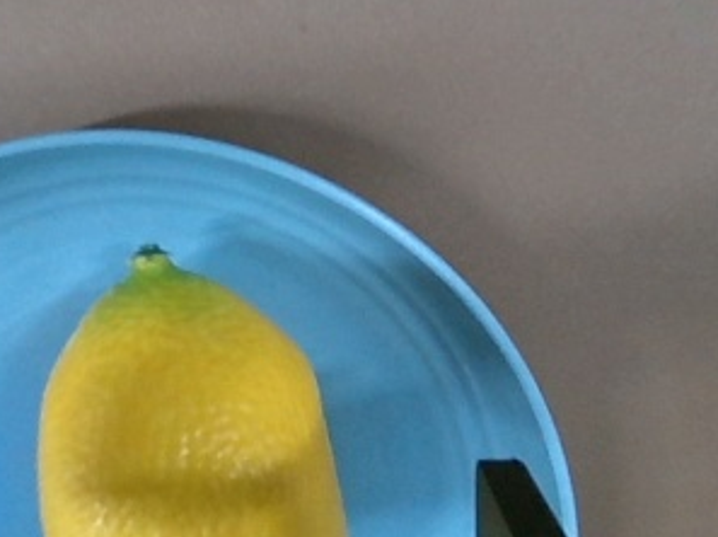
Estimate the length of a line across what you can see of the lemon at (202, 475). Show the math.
Physical size ~ 5.6 cm
Opposite edges: (38, 501), (332, 455)
Size in pixels = sqrt((332 - 38)**2 + (501 - 455)**2) = 298 px
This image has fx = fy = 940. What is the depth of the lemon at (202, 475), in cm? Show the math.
Distance from the camera = focal length * physical size / size in pixels = 940 * 5.6 / 298 = 17.7 cm
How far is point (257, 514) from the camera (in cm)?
16.8
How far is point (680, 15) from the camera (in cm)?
20.2
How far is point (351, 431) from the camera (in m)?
0.213
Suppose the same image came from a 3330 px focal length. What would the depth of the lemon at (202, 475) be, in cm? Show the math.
Distance from the camera = focal length * physical size / size in pixels = 3330 * 5.6 / 298 = 62.6 cm
